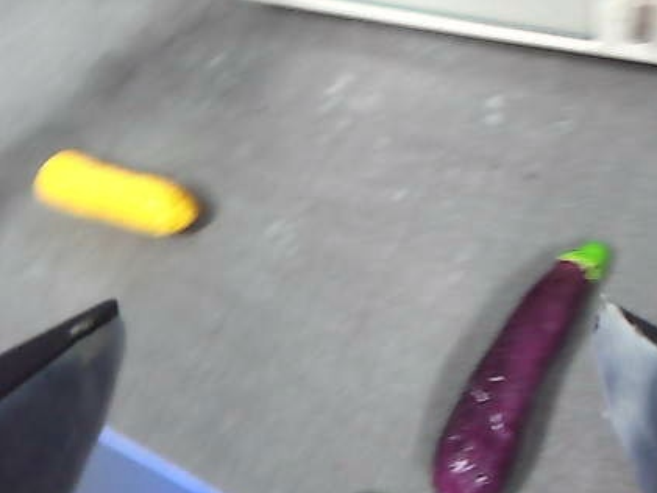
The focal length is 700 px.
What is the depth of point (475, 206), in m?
0.45
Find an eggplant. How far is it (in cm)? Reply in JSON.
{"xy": [484, 429], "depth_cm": 34.0}
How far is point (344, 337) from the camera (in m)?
0.43
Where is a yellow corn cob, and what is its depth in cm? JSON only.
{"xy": [75, 183], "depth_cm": 50.7}
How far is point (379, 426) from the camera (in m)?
0.39
